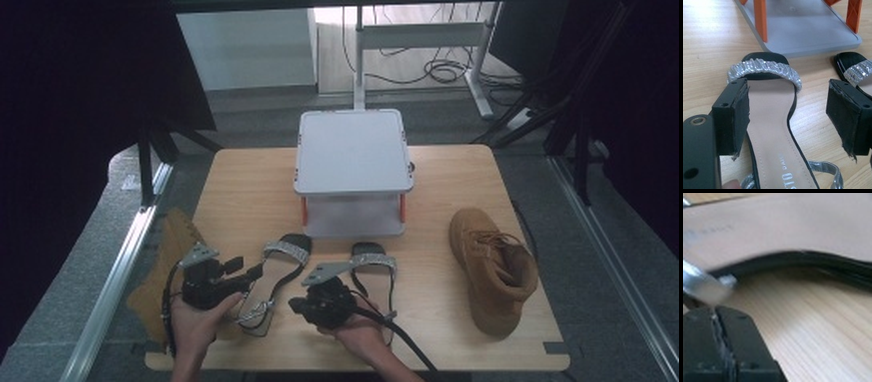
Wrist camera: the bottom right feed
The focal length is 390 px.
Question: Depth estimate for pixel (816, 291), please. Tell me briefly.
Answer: The camera is separated from pixel (816, 291) by 21.3 cm.

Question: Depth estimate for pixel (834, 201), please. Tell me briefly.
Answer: The camera is separated from pixel (834, 201) by 22.7 cm.

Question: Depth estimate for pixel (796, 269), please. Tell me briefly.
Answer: The camera is separated from pixel (796, 269) by 22.2 cm.

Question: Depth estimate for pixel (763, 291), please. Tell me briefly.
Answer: The camera is separated from pixel (763, 291) by 21.5 cm.

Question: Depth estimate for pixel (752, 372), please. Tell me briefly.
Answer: The camera is separated from pixel (752, 372) by 7.6 cm.

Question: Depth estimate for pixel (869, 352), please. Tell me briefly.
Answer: The camera is separated from pixel (869, 352) by 19.2 cm.

